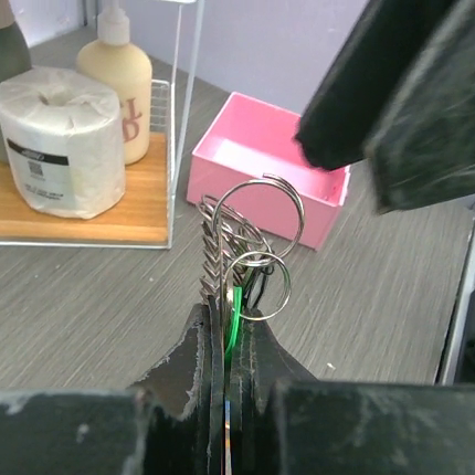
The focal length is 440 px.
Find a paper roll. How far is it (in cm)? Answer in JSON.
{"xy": [60, 116], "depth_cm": 37.1}
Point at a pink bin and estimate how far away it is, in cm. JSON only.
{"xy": [246, 144], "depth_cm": 59.3}
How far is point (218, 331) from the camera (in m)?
0.117
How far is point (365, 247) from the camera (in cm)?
52.4
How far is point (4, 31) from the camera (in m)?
0.392
